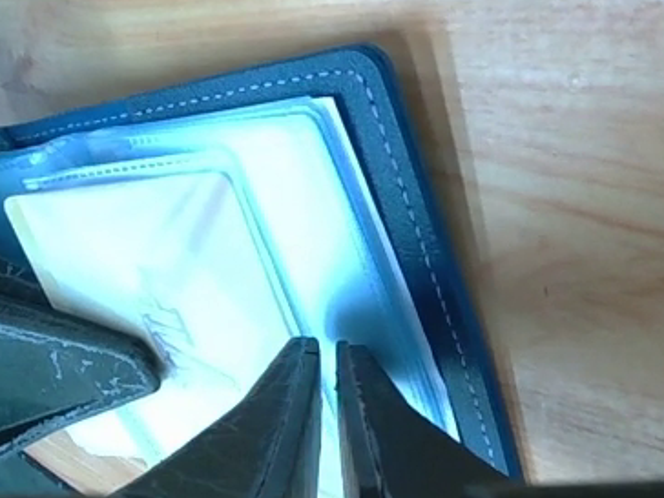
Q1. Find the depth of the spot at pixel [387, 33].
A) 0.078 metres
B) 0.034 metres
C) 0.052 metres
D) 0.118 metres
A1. D

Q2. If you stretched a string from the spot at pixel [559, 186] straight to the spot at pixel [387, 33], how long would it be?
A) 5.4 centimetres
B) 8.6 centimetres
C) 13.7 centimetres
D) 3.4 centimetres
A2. D

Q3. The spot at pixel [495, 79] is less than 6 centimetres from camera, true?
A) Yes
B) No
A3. B

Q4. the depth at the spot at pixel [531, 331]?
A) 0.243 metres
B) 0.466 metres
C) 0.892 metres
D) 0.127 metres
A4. D

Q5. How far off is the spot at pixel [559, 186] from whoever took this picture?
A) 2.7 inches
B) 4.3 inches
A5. B

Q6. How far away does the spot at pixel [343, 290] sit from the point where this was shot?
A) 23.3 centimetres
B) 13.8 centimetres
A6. B

